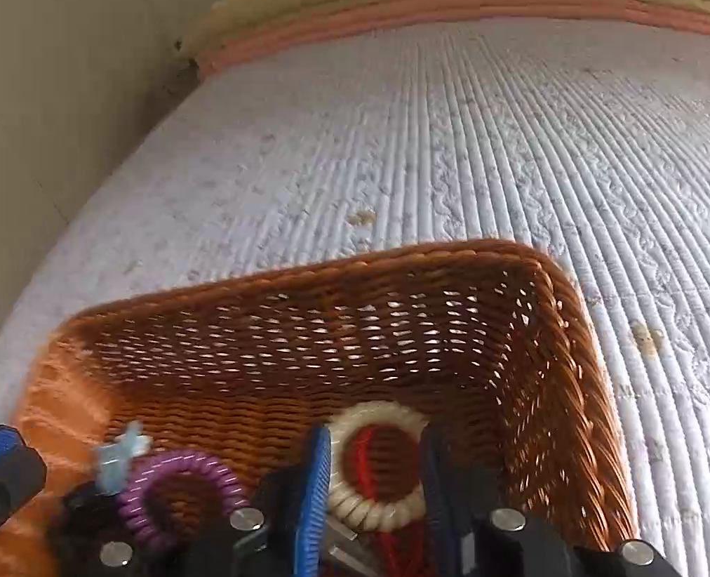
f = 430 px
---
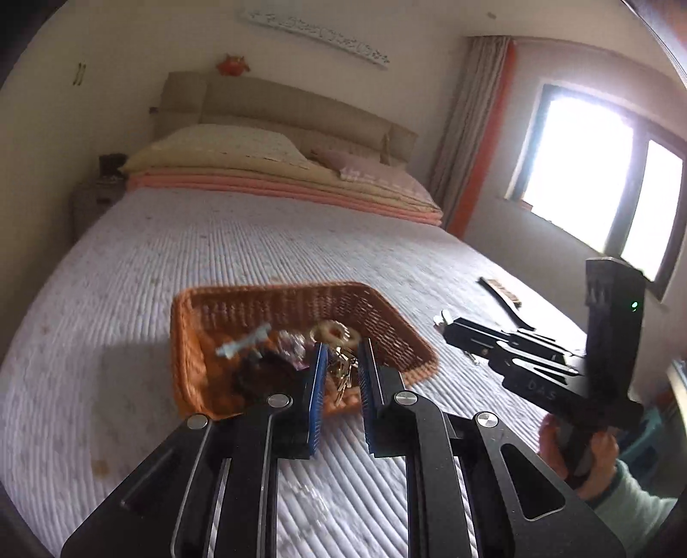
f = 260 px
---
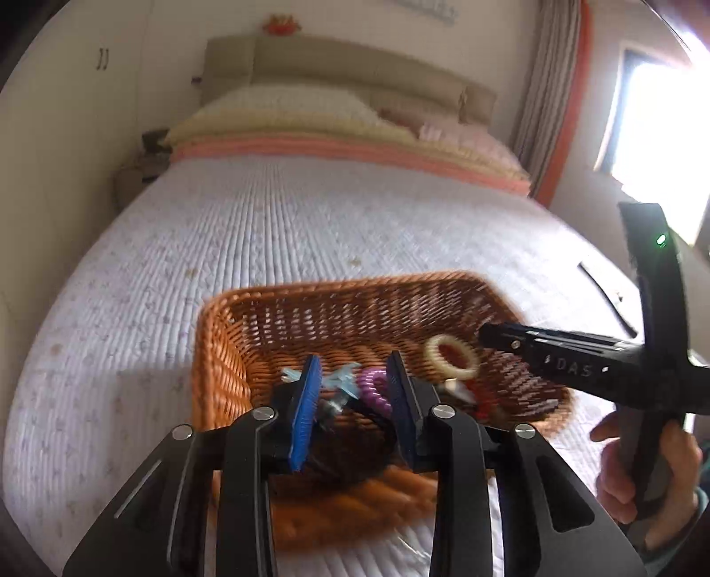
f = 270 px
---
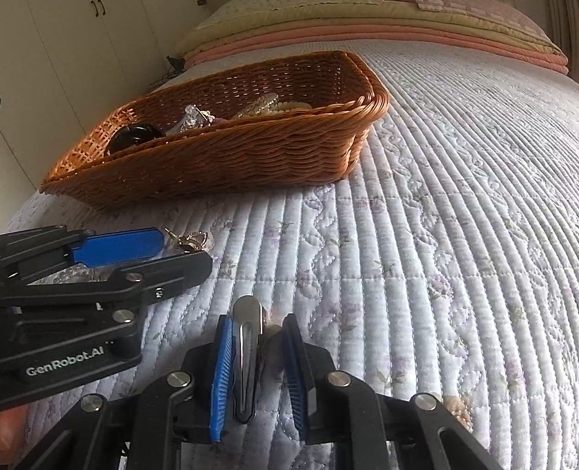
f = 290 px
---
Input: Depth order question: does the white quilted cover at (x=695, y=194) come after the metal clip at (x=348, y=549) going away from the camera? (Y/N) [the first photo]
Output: Y
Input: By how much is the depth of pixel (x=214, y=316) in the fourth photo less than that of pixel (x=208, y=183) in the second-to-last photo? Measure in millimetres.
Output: 437
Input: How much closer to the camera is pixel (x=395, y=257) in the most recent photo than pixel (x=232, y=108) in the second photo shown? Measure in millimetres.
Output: 1086
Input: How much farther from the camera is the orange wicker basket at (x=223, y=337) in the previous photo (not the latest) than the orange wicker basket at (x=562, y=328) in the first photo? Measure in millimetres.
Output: 53
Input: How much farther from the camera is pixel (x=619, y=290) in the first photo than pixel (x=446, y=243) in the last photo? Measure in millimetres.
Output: 76
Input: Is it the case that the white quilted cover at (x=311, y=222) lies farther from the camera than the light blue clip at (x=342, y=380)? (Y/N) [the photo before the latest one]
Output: Y
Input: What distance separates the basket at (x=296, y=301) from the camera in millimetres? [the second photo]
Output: 360
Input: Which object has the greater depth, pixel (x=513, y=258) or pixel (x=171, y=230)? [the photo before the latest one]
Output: pixel (x=513, y=258)
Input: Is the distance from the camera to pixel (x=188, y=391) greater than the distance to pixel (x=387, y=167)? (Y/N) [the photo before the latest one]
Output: N
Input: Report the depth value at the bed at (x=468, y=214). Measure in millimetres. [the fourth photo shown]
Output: 156
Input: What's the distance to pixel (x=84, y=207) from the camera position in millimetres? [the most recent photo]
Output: 256
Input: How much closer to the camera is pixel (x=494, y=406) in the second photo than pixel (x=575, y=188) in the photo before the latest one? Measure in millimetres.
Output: 1059
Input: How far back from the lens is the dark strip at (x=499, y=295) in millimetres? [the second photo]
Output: 787
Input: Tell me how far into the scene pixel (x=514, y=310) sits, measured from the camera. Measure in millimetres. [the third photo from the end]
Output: 693
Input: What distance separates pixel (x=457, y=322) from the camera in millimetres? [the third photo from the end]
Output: 203
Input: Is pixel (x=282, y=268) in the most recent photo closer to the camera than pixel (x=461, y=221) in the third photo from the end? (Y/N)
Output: Y
